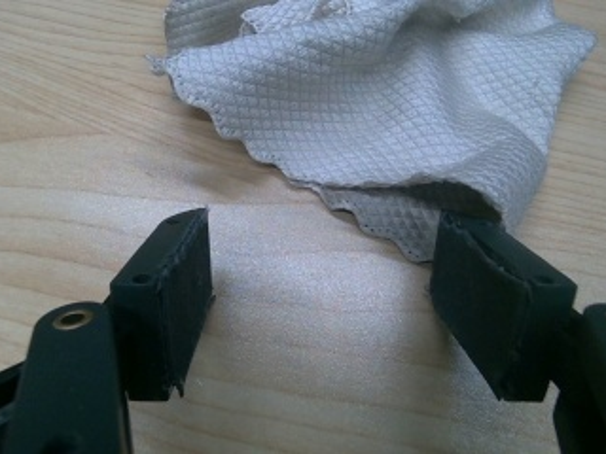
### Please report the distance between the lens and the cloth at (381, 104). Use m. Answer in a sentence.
Seen from the camera, the cloth at (381, 104) lies at a depth of 0.126 m.

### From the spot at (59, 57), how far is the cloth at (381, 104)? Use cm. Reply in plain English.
Straight-line distance, the spot at (59, 57) to the cloth at (381, 104): 11.9 cm.

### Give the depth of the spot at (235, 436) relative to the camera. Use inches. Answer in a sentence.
Looking through the camera, the spot at (235, 436) is about 3.6 in away.

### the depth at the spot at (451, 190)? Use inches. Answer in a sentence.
The spot at (451, 190) appears at a camera distance of 3.7 in.

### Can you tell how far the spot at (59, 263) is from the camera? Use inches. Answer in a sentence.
The camera sees the spot at (59, 263) at a depth of 4.3 in.

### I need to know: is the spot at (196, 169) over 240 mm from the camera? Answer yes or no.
No.

